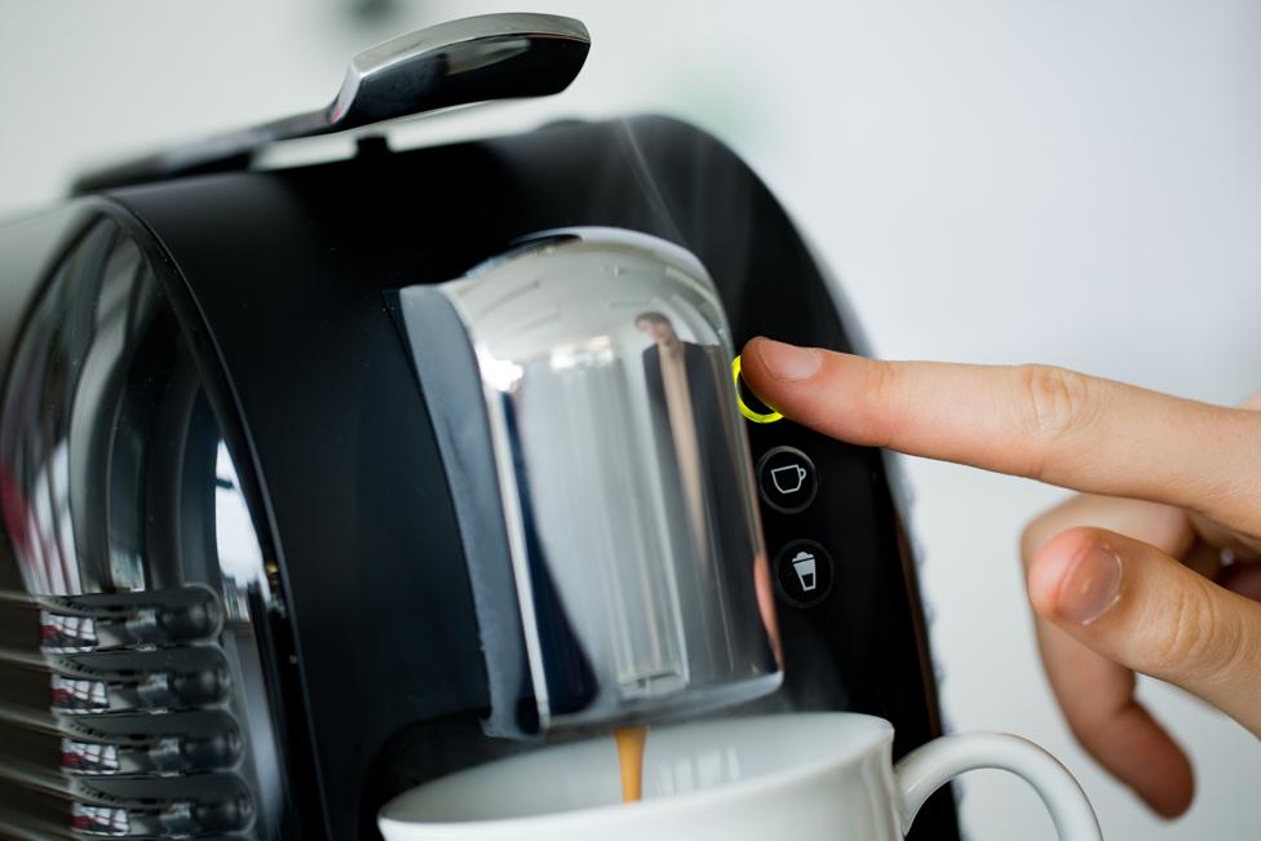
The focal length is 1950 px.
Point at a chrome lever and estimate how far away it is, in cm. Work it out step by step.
Position in the image: (397, 87)
Edges: (75, 191), (587, 32)
Apparent size = √((587 - 75)² + (191 - 32)²) = 536 px
Real size ≈ 9.5 cm
Depth = focal length × real size / apparent size = 1950 × 9.5 / 536 = 34.6 cm
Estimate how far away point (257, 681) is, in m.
0.320
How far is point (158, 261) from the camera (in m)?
0.338
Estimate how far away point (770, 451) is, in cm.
36.9
